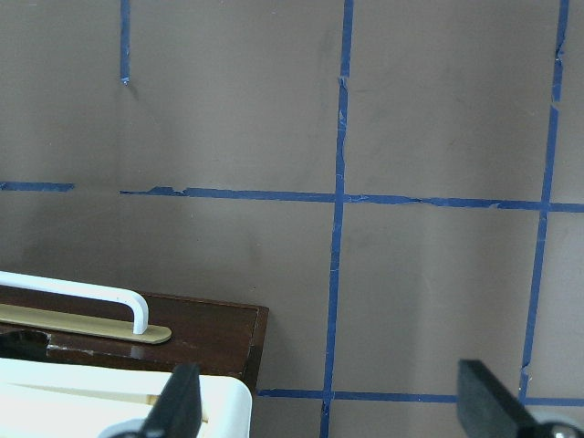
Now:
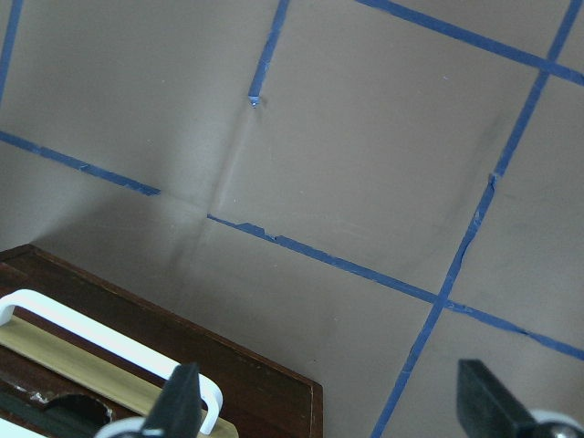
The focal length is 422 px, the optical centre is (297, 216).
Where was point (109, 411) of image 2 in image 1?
[49, 335]
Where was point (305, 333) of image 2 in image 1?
[238, 266]
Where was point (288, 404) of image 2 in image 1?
[232, 320]
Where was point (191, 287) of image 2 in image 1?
[127, 260]
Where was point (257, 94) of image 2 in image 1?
[128, 75]
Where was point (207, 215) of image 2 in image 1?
[120, 192]
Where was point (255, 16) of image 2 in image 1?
[104, 13]
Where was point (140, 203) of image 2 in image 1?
[60, 200]
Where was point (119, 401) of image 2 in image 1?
[58, 328]
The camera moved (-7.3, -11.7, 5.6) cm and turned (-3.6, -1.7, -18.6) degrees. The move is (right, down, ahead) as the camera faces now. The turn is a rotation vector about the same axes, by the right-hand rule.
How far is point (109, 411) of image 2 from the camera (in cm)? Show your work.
Match in image 1: (49, 335)
Lens distortion: small
Without the rotation = (49, 335) rotated by (3.6, 1.7, 18.6) degrees = (48, 225)
Parallax in y = 225 - 411 = -186 px
Pixels from centre = 225 - 216 = 9 px
Depth = (focal length × move down - pixels from centre × move ahead) / parallax = (422 × (-11.7) - 9 × 5.6) / (-186) = (-4937.4 - 50.4) / (-186) = -4987.8 / (-186) = 26.8 cm
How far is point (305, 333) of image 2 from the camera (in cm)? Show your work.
Match in image 1: (238, 266)
Lens distortion: small
Without the rotation = (238, 266) rotated by (3.6, 1.7, 18.6) degrees = (242, 220)
Parallax in y = 220 - 333 = -113 px
Pixels from centre = 220 - 216 = 4 px
Depth = (focal length × move down - pixels from centre × move ahead) / parallax = (422 × (-11.7) - 4 × 5.6) / (-113) = (-4937.4 - 22.4) / (-113) = -4959.8 / (-113) = 43.9 cm
